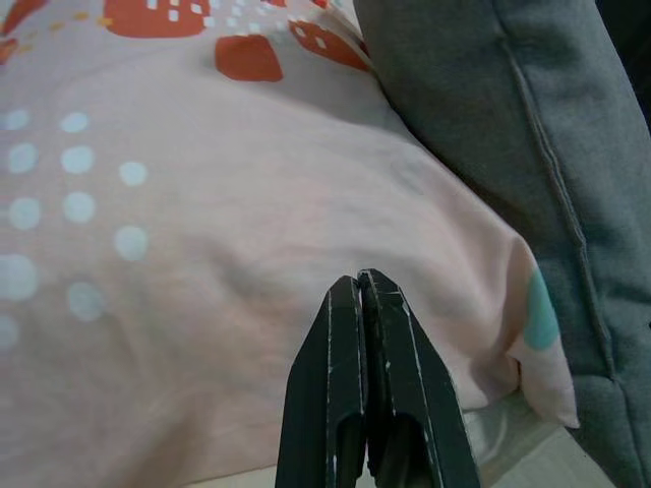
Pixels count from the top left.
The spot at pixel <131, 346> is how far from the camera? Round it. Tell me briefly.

Roughly 6 in from the viewpoint.

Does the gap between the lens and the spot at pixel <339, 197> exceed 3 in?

yes

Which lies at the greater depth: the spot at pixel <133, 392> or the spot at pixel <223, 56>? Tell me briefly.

The spot at pixel <223, 56>, it's more distant.

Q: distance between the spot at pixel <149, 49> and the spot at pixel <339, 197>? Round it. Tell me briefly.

About 5 in, straight-line.

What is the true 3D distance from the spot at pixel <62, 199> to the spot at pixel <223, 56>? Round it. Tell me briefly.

About 5 in.

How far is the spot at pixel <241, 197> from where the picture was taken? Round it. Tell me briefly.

About 7 in from the camera.

